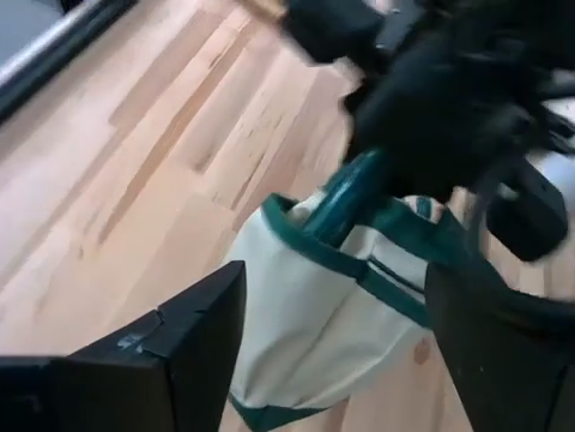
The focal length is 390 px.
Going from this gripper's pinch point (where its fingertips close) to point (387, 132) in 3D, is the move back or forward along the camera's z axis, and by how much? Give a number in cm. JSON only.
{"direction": "forward", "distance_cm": 4.9}

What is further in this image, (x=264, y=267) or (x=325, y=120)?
(x=325, y=120)

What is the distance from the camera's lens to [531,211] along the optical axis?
0.618ft

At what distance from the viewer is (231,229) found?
400 mm

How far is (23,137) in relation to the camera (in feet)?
1.238

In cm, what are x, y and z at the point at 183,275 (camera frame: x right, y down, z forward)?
(-9.7, 5.6, 36.6)

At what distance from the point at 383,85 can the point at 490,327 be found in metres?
0.109

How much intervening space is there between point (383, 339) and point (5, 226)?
329 millimetres

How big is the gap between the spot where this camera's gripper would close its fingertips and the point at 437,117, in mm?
82

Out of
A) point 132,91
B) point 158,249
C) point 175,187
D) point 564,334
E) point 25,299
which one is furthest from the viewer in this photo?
point 132,91

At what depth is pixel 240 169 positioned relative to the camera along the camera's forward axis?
43.5cm

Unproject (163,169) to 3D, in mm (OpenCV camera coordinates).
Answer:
(-128, -48, 408)

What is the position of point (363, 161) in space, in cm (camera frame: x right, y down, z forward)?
(3.9, -2.8, 19.9)

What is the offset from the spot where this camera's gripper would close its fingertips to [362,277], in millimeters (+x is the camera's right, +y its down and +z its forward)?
(22, 10, 78)

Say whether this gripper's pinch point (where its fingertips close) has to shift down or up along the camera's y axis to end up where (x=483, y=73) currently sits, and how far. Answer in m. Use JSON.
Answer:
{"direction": "up", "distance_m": 0.076}

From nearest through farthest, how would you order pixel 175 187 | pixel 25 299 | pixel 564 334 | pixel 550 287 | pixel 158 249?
pixel 564 334 < pixel 25 299 < pixel 158 249 < pixel 175 187 < pixel 550 287

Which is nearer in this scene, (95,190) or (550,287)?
(95,190)

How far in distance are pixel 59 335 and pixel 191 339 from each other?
0.310 m

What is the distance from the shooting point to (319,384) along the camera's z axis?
21.2cm

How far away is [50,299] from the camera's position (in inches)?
12.83

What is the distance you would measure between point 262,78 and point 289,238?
0.373 meters

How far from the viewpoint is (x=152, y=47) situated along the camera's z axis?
47.4 cm

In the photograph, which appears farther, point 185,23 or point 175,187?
point 185,23

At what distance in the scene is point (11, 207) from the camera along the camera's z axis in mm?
348

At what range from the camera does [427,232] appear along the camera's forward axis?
19.7cm

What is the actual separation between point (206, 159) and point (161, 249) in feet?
0.375

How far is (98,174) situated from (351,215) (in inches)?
11.38
